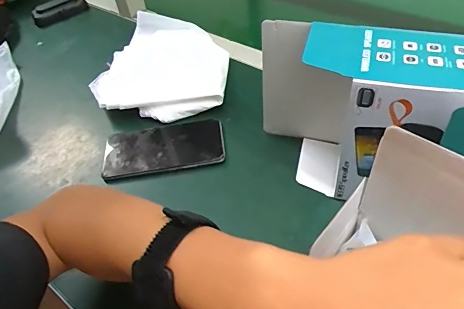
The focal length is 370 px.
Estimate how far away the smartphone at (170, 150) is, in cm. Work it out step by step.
Edge pixels: (103, 159), (224, 139)
Physical span across the line of sight ≈ 16.0 cm
Span in pixels = √((224 - 103)² + (159 - 139)²) = 123 px
Distance from the camera = focal length · physical span / span in pixels = 370 · 16.0 / 123 = 48.1 cm
